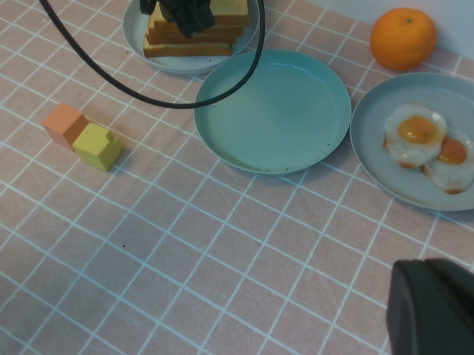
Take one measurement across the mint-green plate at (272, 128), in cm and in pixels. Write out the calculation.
Actual size ≈ 17.8 cm
Opposite edges: (226, 162), (332, 71)
Size in pixels = √((332 − 226)² + (162 − 71)²) = 140 px
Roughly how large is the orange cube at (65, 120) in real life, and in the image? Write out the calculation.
Actual size ≈ 4.7 cm
Opposite edges: (55, 142), (72, 107)
Size in pixels = √((72 − 55)² + (142 − 107)²) = 39 px
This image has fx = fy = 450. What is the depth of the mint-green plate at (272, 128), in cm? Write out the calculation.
Depth = focal length × actual size ÷ size in pixels = 450 × 17.8 ÷ 140 = 57.2 cm
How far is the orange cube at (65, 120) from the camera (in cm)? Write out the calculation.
Depth = focal length × actual size ÷ size in pixels = 450 × 4.7 ÷ 39 = 54.2 cm
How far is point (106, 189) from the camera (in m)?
0.51
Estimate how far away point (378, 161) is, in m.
0.51
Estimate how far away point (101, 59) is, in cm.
61.0
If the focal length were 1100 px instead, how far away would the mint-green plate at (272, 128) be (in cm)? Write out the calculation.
Depth = focal length × actual size ÷ size in pixels = 1100 × 17.8 ÷ 140 = 139.9 cm
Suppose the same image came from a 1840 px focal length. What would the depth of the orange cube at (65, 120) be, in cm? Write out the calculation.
Depth = focal length × actual size ÷ size in pixels = 1840 × 4.7 ÷ 39 = 221.7 cm
